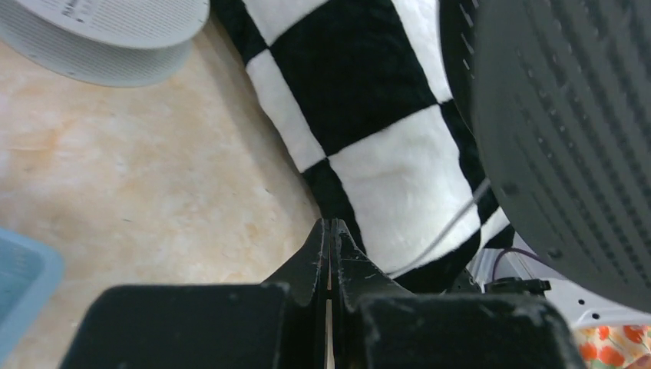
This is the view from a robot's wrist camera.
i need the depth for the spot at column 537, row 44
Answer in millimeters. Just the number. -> 64
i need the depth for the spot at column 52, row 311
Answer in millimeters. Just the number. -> 251
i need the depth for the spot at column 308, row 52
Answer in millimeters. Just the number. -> 362
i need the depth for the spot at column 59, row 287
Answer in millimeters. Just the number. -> 259
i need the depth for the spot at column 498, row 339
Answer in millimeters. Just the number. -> 30
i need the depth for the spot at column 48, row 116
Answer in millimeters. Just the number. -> 296
